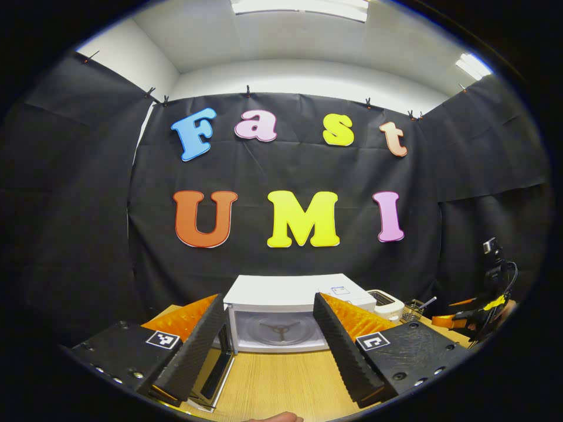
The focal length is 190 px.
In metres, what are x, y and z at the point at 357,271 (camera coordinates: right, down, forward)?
(0.373, 0.333, 0.817)

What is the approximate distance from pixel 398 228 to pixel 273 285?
2.381ft

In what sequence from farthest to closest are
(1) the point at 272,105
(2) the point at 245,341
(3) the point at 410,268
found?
(1) the point at 272,105, (3) the point at 410,268, (2) the point at 245,341

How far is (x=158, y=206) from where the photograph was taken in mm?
760

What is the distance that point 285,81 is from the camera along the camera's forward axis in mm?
1053

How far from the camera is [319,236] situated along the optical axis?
0.860m

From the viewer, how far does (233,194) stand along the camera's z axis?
84.6 cm

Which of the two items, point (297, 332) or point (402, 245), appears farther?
point (402, 245)

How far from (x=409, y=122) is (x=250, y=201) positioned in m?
1.281

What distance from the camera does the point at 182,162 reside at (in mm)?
820

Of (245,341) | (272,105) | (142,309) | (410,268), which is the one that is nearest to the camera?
(245,341)

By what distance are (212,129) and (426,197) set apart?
51.47 inches

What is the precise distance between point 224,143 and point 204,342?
0.968m

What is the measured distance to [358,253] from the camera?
828mm

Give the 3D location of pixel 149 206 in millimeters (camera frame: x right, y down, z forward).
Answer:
(-635, -30, 746)

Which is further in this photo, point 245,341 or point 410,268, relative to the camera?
point 410,268

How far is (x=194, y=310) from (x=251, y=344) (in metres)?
0.520

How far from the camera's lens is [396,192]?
878mm

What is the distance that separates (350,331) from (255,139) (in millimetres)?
972

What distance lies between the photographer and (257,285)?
1.786ft

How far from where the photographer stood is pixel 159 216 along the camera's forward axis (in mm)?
754

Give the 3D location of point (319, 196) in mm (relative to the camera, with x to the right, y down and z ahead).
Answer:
(187, -82, 893)
